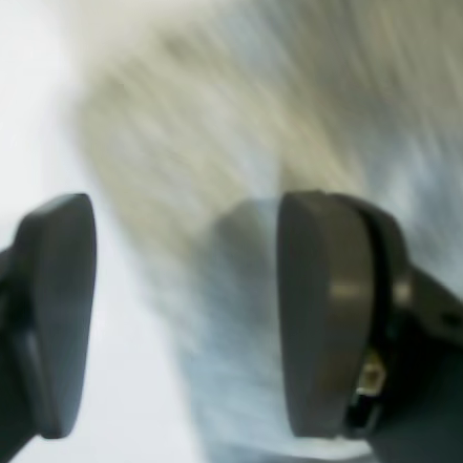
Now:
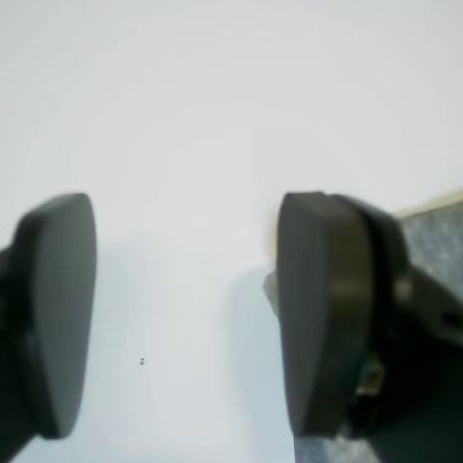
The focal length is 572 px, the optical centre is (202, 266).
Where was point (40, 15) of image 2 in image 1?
out of view
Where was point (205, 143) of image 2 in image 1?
out of view
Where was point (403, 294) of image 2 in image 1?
on the gripper
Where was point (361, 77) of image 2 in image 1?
out of view
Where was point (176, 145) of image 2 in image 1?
out of view
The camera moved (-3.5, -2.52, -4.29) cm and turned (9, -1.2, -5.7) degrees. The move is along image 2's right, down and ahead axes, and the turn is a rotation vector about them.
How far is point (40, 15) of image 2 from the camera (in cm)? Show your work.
In image 1: out of view, so can't triangulate
Estimated depth ≈ 20.2 cm
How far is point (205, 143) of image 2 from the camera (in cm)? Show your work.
In image 1: out of view, so can't triangulate
Estimated depth ≈ 19.3 cm
